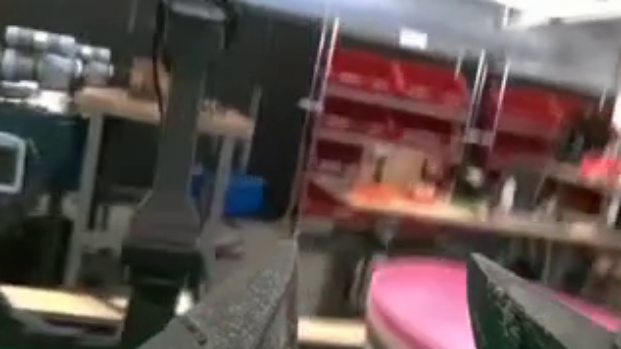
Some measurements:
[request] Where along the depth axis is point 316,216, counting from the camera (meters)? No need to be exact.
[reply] It's about 3.70 m away.
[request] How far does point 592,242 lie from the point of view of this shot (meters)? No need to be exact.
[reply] About 3.06 m from the camera.
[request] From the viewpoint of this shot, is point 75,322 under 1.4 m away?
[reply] Yes
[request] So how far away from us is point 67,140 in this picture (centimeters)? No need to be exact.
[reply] Estimated at 244 cm.
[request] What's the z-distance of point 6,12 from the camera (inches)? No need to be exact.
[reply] I'd say 141 in.
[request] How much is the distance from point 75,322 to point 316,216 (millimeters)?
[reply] My estimate is 3029 mm.
